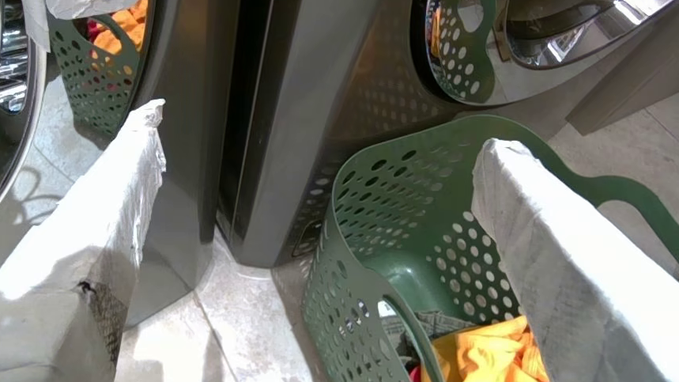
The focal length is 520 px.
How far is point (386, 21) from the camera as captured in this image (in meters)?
0.352

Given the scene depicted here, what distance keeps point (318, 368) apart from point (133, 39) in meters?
0.526

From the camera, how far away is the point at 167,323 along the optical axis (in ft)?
2.130

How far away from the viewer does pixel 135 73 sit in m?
0.264

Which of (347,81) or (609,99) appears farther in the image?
(609,99)

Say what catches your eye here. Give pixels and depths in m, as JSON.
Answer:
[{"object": "basket", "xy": [392, 196], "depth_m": 0.598}]

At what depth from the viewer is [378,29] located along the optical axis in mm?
357

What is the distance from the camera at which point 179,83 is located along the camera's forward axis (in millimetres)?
299

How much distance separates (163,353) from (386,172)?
0.362m

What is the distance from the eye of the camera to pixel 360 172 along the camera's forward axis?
51.1 centimetres

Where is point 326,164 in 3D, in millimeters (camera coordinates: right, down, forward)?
(-14, -27, 499)

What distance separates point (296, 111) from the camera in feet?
1.355

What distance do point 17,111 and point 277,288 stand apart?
0.511 m

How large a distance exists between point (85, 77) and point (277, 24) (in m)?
0.145

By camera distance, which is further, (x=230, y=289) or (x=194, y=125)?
(x=230, y=289)

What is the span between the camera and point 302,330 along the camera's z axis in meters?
0.685

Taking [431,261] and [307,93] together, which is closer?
[307,93]

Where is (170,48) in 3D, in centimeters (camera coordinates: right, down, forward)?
(-9.3, -7.8, 26.9)
